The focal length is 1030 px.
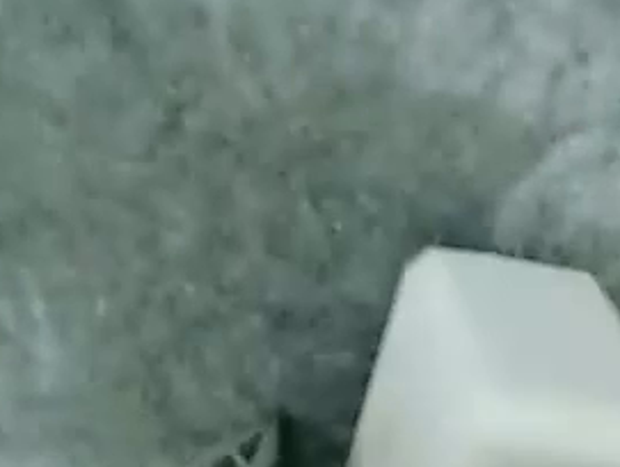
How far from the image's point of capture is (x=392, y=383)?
101 mm

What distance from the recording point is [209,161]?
0.105 metres

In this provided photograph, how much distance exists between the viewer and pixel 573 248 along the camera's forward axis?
0.106 meters

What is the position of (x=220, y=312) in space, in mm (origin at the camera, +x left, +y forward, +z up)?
(9, 111, -8)

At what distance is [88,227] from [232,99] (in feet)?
0.067

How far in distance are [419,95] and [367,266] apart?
0.019 m

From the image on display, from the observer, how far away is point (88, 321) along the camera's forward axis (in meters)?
0.112

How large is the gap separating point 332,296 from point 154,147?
0.024 metres

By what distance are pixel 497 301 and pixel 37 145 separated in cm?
4.8

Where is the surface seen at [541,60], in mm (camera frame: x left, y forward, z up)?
(-22, 99, 17)

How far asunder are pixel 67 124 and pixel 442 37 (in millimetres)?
38

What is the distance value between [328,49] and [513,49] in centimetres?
1.8

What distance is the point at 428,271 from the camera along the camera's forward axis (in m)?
0.100

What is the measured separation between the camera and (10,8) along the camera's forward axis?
100 millimetres

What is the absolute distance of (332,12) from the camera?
99 mm

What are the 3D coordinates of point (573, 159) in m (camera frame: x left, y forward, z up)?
(-0.027, 0.103, 0.008)

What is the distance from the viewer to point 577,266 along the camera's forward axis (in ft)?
0.351

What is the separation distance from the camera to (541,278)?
102 millimetres
